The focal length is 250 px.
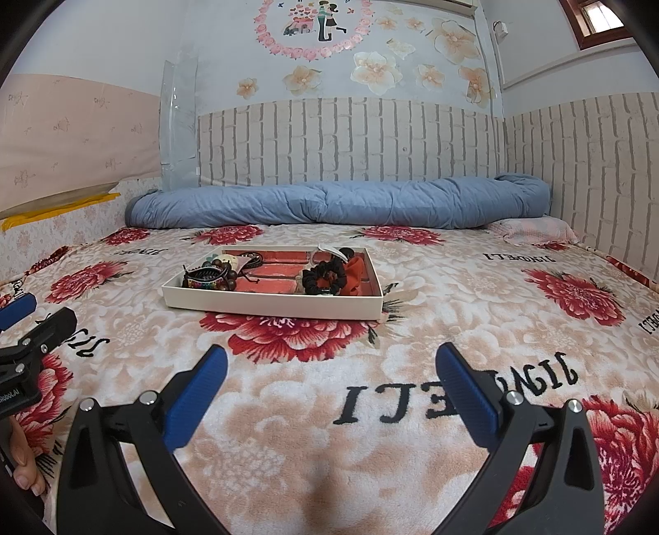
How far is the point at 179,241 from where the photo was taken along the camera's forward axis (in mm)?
755

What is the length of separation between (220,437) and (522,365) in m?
0.306

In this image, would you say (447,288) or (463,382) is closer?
(463,382)

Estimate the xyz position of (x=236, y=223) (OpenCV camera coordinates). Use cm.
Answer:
(-36.6, -18.3, 93.5)

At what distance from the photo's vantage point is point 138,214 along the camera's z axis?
37.49 inches

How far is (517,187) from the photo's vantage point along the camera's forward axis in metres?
0.800

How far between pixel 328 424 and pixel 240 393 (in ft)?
0.280

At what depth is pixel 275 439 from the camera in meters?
0.157

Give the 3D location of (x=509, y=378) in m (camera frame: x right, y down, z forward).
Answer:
(0.183, 0.111, 0.194)

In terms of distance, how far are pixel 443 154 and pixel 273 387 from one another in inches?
55.28

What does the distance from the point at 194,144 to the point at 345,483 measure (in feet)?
5.385

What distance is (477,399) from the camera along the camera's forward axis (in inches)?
2.52

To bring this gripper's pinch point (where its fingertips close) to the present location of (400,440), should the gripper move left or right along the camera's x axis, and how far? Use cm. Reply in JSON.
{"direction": "right", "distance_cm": 5.2}

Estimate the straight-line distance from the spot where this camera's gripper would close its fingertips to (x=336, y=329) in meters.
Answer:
0.192

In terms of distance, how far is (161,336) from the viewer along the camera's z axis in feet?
0.897

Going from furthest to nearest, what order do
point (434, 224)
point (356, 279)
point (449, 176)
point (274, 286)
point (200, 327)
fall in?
1. point (449, 176)
2. point (434, 224)
3. point (274, 286)
4. point (356, 279)
5. point (200, 327)

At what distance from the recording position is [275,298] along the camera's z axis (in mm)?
321

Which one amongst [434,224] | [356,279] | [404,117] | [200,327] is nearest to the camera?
[200,327]

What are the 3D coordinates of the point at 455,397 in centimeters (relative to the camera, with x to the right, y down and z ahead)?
(4.8, 4.9, 7.9)

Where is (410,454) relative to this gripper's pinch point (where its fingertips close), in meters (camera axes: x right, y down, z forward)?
(0.056, 0.097, 0.011)

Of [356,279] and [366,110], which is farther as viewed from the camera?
[366,110]

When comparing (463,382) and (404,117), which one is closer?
(463,382)

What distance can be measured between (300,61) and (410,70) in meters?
0.612

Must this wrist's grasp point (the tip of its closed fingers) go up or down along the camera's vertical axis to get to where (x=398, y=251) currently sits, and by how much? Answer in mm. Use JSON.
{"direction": "up", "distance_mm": 81}

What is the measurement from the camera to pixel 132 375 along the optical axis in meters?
0.198

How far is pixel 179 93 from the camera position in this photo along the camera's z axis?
1088 mm

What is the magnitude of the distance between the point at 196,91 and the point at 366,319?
165.4 centimetres
